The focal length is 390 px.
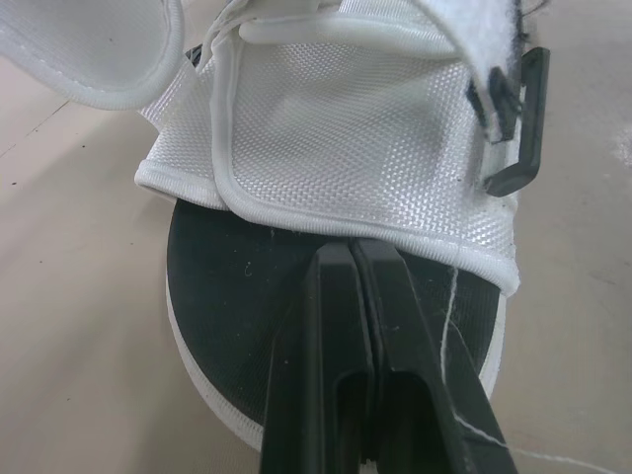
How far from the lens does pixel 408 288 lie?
0.220 ft

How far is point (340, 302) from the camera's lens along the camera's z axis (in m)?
0.063

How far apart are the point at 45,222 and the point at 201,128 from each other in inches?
3.37

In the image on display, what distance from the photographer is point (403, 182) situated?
93 mm

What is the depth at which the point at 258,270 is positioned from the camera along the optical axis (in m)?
0.101

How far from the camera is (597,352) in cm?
8.9

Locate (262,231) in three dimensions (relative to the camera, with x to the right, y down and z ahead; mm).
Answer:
(-15, -2, 105)

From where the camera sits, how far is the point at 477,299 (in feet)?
0.296

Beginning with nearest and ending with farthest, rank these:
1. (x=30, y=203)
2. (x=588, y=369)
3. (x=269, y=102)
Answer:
1. (x=588, y=369)
2. (x=269, y=102)
3. (x=30, y=203)

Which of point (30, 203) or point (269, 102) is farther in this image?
point (30, 203)

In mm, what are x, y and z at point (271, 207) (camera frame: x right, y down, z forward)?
(-12, -8, 101)

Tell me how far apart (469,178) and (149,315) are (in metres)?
0.099

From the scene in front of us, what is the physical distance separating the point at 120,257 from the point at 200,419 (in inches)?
2.72

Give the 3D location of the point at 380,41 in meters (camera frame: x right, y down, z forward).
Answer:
(0.017, -0.053, 0.104)

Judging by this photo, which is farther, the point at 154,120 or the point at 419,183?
the point at 154,120

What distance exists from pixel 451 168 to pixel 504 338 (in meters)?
0.043

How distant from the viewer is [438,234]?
0.088 metres

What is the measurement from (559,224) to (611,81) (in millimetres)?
94

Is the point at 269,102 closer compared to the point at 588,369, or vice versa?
the point at 588,369

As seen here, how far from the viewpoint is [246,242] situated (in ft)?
0.345

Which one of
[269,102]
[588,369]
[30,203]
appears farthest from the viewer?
[30,203]

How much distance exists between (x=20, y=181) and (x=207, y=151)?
0.121 metres

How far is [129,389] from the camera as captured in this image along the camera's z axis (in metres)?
0.103
